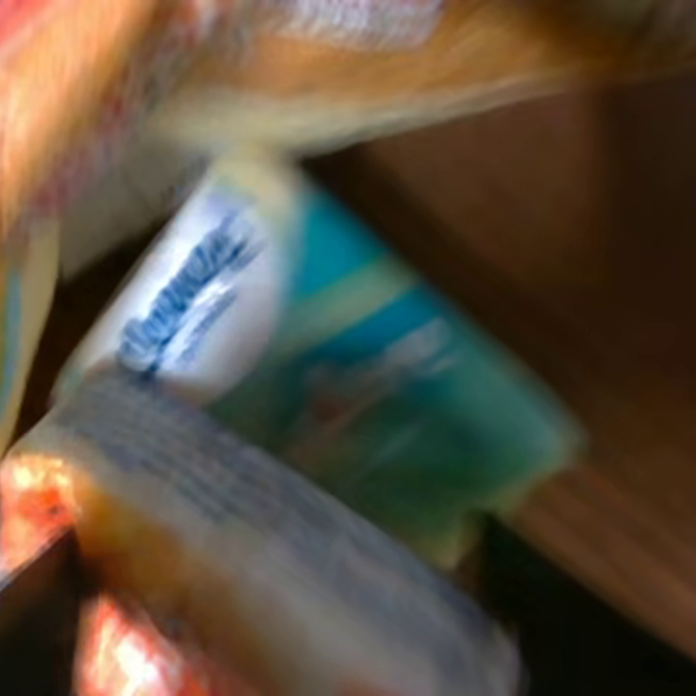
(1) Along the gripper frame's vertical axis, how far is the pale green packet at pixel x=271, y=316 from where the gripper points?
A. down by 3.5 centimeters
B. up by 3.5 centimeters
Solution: B
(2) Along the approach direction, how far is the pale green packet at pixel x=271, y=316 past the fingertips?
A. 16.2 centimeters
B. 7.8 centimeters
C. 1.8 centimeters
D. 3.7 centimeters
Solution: C
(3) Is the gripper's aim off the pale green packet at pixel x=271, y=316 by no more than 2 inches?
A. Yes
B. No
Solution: A
